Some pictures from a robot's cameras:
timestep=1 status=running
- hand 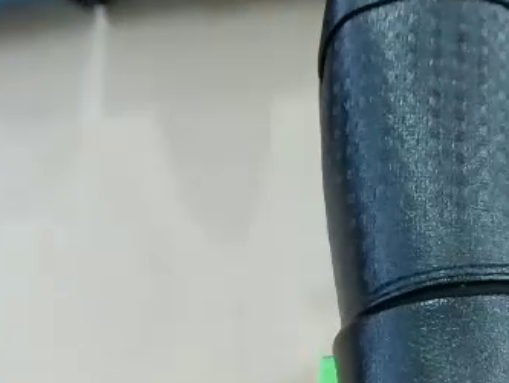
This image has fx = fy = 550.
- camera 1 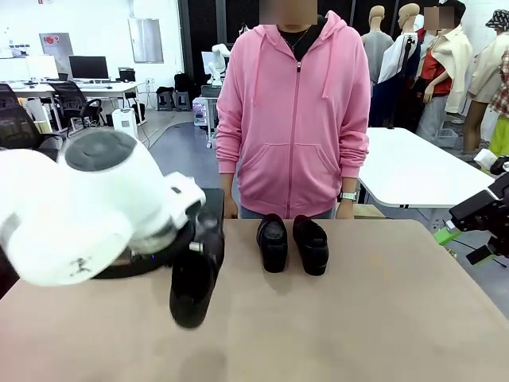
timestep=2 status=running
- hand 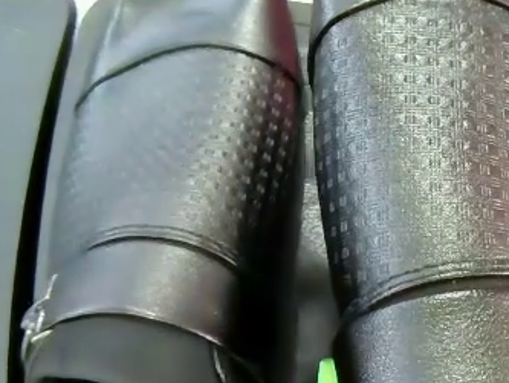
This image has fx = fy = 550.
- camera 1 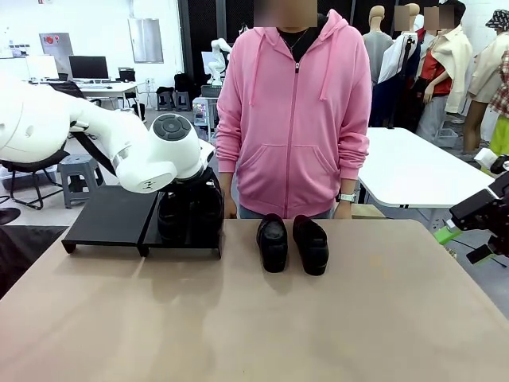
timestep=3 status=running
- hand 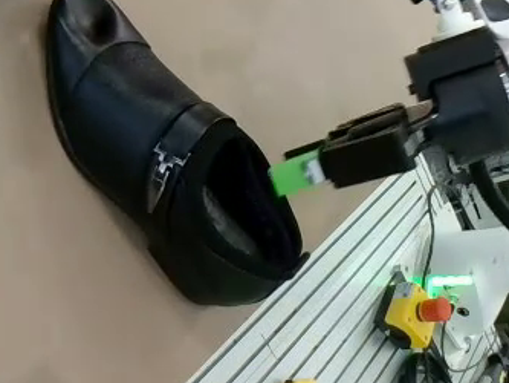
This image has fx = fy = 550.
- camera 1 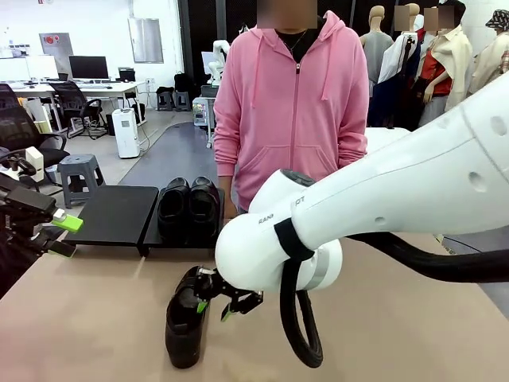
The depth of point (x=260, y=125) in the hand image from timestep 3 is 536 millimetres.
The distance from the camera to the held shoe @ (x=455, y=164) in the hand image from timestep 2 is 105 millimetres.
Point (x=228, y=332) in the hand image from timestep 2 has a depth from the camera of 137 millimetres.
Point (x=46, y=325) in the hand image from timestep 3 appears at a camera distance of 353 millimetres.
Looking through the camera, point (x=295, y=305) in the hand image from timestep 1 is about 341 millimetres away.
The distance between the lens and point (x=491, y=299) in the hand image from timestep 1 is 92 millimetres.
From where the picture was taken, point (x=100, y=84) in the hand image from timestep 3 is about 373 millimetres away.
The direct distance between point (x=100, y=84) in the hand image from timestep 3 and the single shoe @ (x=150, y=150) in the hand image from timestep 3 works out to 61 millimetres.
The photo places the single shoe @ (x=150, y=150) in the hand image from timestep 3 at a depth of 365 millimetres.
